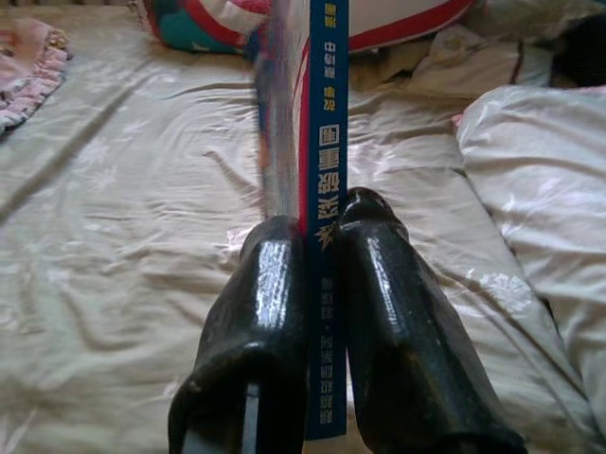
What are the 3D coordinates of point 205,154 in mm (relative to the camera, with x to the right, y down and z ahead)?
(-183, -135, 735)

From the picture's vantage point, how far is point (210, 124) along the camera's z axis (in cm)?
81.2

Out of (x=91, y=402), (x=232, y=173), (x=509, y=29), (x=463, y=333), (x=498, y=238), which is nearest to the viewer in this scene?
(x=463, y=333)

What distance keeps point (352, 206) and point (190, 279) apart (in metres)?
0.461

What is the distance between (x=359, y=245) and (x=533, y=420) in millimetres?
425

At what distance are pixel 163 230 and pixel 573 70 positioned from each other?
1.019m

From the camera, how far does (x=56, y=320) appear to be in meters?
0.468

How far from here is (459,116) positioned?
76.8cm

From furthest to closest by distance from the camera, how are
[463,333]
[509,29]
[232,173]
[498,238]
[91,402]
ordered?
1. [509,29]
2. [232,173]
3. [498,238]
4. [91,402]
5. [463,333]

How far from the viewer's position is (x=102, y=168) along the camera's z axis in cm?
70.7

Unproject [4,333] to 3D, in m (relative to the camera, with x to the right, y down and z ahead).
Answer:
(-0.356, 0.131, 0.455)

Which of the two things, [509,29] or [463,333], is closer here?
[463,333]

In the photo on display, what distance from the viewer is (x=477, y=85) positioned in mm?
858

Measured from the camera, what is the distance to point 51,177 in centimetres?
68.8

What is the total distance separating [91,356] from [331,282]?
0.447 m

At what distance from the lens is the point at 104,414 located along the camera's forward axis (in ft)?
1.282

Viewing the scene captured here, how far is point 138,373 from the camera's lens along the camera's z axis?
1.374 feet

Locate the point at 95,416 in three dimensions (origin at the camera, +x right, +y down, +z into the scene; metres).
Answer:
(-0.212, 0.199, 0.389)

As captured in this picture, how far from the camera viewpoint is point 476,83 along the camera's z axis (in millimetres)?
858

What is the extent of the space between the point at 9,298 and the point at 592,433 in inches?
26.99

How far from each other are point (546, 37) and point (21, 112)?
120.3cm

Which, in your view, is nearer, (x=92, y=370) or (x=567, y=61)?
(x=92, y=370)

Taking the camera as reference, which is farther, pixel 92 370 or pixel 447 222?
pixel 447 222
